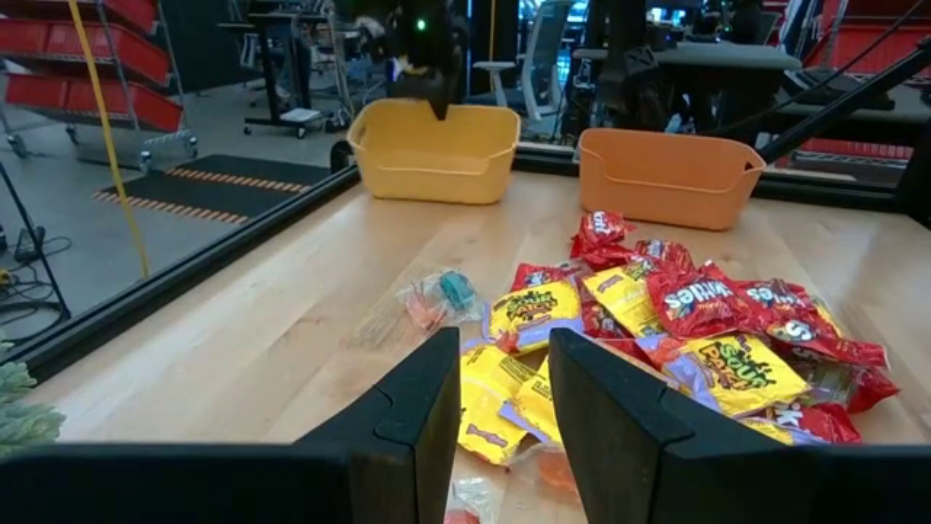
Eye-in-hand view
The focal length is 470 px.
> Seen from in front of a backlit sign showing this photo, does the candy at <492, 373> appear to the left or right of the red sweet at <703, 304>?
Left.
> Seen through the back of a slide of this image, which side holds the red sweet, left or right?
Left.
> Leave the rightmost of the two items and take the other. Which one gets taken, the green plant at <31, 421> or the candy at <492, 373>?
The green plant.
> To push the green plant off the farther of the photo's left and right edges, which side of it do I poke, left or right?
Left.
